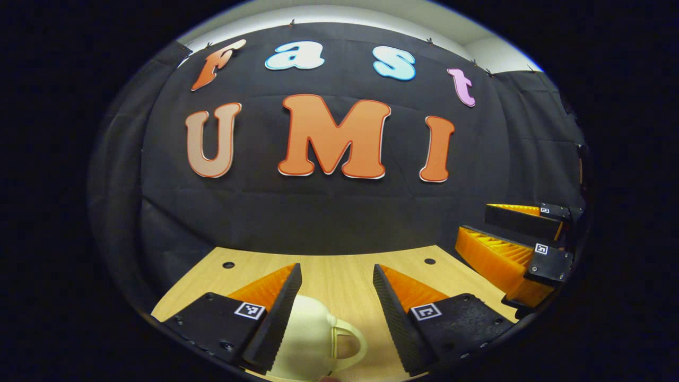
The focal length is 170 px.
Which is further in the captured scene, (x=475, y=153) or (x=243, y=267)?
(x=475, y=153)

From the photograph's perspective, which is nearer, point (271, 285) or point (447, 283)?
point (271, 285)

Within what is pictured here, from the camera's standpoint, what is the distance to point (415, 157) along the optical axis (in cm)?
61.2

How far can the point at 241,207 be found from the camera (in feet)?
1.868

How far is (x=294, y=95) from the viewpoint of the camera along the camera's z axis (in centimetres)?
46.8

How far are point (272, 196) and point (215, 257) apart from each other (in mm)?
458

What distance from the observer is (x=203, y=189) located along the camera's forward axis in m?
0.515

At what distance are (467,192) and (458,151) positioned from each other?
0.272m

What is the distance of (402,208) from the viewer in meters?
0.682

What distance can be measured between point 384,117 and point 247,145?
501 mm

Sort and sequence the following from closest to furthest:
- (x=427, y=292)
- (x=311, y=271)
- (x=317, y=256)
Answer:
(x=427, y=292) → (x=311, y=271) → (x=317, y=256)

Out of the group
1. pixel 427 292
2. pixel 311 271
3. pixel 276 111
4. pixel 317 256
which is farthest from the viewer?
pixel 317 256

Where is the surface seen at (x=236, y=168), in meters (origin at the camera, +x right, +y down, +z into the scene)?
(-0.369, -0.100, 0.518)

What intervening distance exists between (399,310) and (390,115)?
2.098ft

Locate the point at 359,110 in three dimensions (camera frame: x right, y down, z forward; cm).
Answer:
(6.9, -32.6, 52.1)

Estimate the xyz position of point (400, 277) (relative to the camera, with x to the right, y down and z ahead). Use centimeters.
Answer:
(4.8, 7.7, 11.3)

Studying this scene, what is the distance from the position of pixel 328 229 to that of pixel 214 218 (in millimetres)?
499

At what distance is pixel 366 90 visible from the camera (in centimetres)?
50.2

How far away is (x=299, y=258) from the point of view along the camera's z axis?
2.223ft

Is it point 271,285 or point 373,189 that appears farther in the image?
point 373,189

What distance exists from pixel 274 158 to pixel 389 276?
535 millimetres

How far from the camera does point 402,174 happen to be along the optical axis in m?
0.630

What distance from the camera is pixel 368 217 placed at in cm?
67.0
